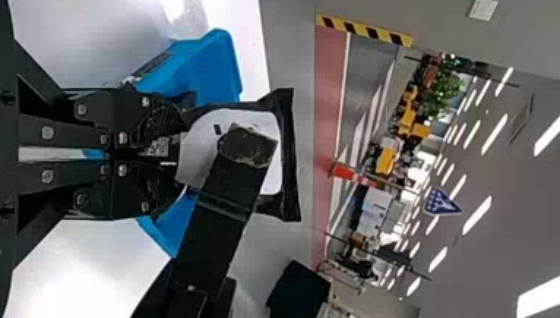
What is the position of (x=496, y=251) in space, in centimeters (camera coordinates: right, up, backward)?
(297.2, -126.8, -428.6)

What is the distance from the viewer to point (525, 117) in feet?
17.33

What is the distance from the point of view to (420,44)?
2268mm

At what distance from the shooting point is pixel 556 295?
271.5cm

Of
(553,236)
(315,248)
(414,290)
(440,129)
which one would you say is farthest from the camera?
(440,129)

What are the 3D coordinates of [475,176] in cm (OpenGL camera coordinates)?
(393.9, -35.3, -627.4)

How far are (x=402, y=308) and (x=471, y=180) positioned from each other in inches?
124.38

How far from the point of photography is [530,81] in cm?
596.5

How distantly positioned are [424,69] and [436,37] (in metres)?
8.47

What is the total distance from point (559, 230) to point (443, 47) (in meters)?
2.54

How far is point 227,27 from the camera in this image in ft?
1.73

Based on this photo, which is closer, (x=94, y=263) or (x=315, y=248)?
(x=94, y=263)

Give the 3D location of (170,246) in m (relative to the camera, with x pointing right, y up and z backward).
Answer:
(-0.162, -0.130, -0.471)

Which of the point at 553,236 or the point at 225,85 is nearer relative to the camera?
the point at 225,85

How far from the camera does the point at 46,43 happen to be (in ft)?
1.00

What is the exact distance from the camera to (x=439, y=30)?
2131 millimetres

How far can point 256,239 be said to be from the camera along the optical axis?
3280mm

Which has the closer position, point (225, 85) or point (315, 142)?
point (225, 85)

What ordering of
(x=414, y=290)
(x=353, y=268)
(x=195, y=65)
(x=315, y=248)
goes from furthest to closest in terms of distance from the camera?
(x=353, y=268) → (x=414, y=290) → (x=315, y=248) → (x=195, y=65)

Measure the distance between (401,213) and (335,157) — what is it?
3.69 metres

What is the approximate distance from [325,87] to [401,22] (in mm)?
1290

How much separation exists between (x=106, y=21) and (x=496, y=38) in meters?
2.38

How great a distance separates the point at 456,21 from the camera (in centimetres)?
204.1
